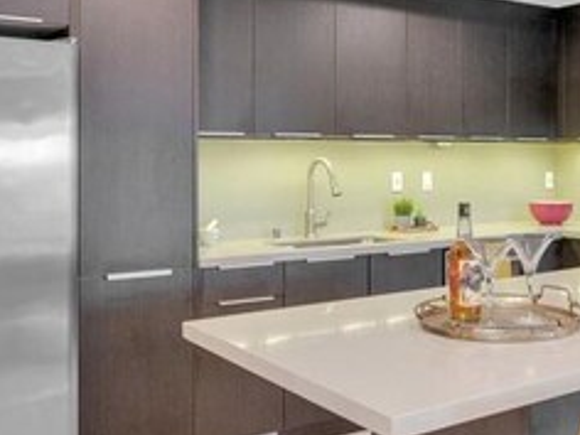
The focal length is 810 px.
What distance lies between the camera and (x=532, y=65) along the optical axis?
5.09 m

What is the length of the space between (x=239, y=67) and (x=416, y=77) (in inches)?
44.6

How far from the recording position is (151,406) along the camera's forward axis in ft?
11.9

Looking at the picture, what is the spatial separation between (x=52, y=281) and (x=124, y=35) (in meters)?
1.05

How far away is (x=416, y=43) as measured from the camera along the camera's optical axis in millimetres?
4645

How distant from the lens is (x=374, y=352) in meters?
1.82

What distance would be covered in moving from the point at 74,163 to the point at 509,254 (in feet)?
5.83

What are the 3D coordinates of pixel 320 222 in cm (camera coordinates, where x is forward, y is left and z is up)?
(464, -19, -2)

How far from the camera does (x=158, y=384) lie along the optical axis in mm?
3628

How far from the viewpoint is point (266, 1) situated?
4.17m

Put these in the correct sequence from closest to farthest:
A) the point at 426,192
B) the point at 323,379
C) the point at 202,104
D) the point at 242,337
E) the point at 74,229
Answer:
the point at 323,379 < the point at 242,337 < the point at 74,229 < the point at 202,104 < the point at 426,192

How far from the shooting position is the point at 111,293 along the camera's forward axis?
3.52 metres

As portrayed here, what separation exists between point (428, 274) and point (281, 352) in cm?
266

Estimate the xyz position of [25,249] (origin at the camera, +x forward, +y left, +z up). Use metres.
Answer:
(3.19, 0.96, -0.11)

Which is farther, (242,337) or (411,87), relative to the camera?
(411,87)

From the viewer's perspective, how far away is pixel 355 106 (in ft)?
14.6

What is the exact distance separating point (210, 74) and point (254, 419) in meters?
1.66

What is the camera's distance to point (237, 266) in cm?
382

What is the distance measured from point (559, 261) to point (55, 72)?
3213 mm

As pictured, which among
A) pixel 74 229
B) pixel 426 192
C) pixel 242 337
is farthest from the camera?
pixel 426 192

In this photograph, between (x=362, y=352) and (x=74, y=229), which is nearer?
(x=362, y=352)

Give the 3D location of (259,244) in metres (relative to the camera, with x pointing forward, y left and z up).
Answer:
(4.29, 0.14, -0.13)
